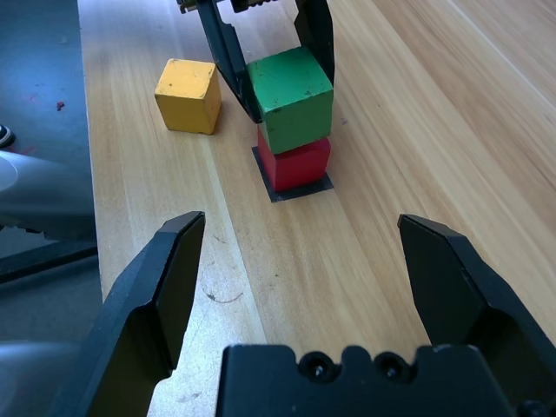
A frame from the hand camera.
The distance between the lens and the plain red block located at (295, 165) is 23.3 cm.
Relative to the camera, the spot at pixel (183, 71) sits at a depth of 26.1 cm.
In the real scene, the yellow block located at (188, 94) and the plain red block located at (295, 165) are separated by 9.5 cm, point to point.
The range from the camera to the yellow block located at (188, 94) is 24.9 cm.
The distance from the camera to the spot at pixel (13, 272) is 87.4 cm.
From the viewpoint of this photo, the spot at pixel (153, 249) is 9.5 cm away.
The camera depth at the spot at pixel (328, 201) is 25.3 cm.
